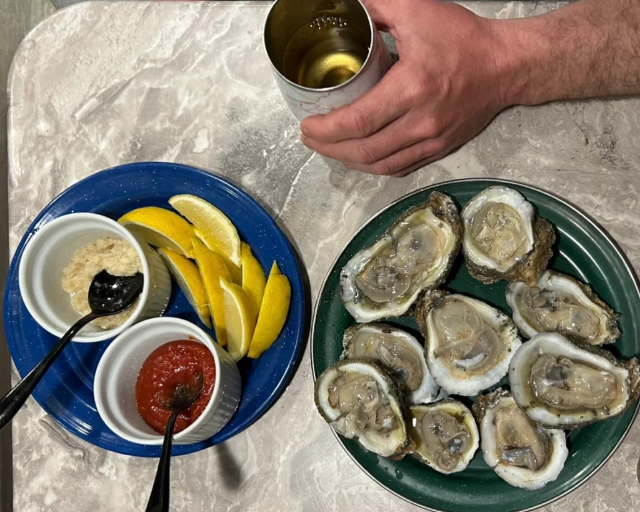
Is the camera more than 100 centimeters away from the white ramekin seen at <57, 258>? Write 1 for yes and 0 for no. 0
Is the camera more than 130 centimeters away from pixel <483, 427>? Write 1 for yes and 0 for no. 0
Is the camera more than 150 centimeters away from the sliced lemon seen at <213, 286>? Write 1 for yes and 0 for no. 0
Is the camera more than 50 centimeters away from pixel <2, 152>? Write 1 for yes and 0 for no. 1
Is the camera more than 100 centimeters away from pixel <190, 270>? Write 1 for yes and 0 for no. 0
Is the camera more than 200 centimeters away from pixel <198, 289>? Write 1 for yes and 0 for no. 0
